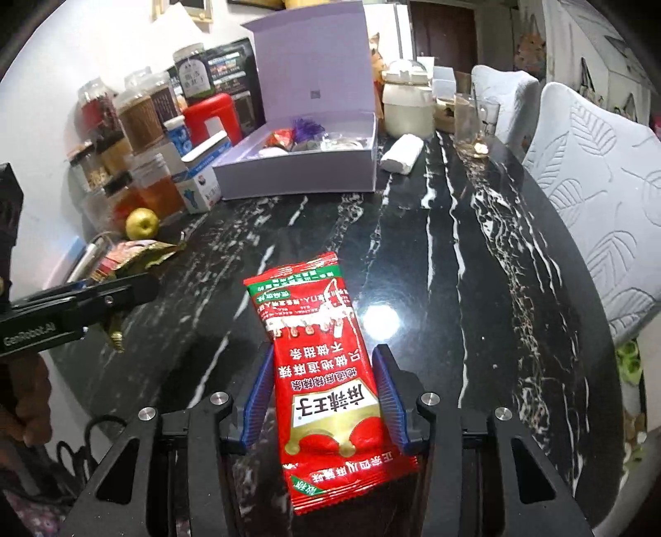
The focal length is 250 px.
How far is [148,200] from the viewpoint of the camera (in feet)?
0.98

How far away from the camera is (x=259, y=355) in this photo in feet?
0.34

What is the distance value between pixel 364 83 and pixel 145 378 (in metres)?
0.53

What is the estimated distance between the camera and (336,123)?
42.0 centimetres

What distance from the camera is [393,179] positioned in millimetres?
315

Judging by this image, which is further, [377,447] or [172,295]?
[172,295]

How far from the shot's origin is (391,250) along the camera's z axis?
22.8cm

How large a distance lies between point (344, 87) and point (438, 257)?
0.38 metres

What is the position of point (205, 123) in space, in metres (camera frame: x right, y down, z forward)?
(-0.198, -0.261, 0.328)

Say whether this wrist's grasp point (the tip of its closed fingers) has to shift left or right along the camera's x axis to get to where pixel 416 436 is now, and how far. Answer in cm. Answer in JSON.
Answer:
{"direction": "right", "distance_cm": 2.7}

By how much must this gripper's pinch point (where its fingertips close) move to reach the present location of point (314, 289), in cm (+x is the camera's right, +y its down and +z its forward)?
(-0.7, -3.2, 0.4)

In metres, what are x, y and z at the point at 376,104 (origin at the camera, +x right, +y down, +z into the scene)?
(0.098, -0.335, 0.390)

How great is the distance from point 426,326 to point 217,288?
0.19 m

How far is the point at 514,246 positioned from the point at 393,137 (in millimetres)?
328

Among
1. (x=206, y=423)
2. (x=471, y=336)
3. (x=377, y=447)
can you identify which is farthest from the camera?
(x=471, y=336)

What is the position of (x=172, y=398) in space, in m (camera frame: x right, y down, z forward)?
(-0.118, 0.091, 0.158)

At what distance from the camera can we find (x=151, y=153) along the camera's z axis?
10.47 inches

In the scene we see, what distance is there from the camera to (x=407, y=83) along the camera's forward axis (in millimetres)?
319

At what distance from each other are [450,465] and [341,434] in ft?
0.18

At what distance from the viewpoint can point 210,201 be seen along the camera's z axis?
330 mm

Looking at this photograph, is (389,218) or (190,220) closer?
(389,218)

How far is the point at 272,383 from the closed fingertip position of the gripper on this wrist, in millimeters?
35

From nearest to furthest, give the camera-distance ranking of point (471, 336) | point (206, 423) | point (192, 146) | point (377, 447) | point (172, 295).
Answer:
1. point (206, 423)
2. point (377, 447)
3. point (471, 336)
4. point (172, 295)
5. point (192, 146)

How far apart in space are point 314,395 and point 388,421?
0.113 feet

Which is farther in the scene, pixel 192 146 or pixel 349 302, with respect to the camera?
pixel 192 146

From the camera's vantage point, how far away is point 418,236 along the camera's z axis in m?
0.23

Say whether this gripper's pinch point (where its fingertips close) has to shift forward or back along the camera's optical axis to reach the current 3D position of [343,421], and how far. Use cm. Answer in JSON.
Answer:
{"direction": "back", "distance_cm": 3.4}
